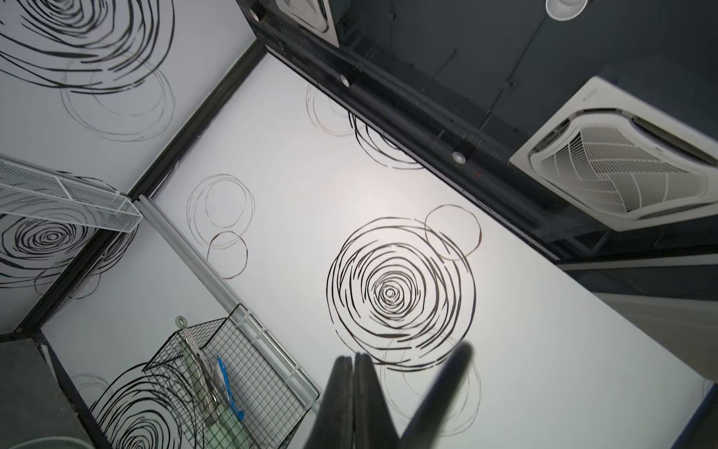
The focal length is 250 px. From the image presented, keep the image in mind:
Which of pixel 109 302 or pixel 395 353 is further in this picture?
pixel 109 302

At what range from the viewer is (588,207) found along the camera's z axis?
1.886 m

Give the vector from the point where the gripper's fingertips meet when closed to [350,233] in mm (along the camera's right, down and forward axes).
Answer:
(0, -28, 508)

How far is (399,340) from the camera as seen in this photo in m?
0.544

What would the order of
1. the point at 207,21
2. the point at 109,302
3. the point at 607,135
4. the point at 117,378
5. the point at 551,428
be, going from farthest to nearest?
the point at 607,135
the point at 109,302
the point at 117,378
the point at 207,21
the point at 551,428

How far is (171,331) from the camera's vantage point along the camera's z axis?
0.644m

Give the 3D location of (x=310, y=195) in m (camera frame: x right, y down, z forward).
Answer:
(-0.103, -0.067, 0.637)

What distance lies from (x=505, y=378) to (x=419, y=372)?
16.7 cm

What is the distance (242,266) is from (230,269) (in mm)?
36

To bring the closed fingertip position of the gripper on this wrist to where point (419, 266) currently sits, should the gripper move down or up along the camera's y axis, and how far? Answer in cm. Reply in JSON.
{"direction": "down", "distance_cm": 4.0}

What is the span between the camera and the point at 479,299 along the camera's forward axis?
1.738 ft

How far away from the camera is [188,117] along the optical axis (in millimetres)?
695

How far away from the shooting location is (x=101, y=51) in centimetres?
48.7

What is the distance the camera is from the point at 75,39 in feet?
1.484

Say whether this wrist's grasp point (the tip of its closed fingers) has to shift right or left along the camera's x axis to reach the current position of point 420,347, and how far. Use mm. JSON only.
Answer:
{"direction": "right", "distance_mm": 150}

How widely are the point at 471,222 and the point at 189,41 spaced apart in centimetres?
76.2

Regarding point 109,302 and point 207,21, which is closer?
point 207,21

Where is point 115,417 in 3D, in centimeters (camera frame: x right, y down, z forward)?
(-57.8, 44.6, 61.5)

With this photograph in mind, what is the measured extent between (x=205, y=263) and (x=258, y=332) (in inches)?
8.32

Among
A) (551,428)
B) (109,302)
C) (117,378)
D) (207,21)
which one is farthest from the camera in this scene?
(109,302)

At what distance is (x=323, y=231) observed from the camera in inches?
24.21

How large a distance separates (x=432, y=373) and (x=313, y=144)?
1.878ft

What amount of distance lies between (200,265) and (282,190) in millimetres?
265

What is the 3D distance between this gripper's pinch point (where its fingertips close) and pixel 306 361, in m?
0.542

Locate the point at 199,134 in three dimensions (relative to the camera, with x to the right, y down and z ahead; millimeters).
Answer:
(-438, -241, 727)

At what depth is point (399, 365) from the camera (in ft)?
1.757

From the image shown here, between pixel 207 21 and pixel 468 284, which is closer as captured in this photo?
pixel 468 284
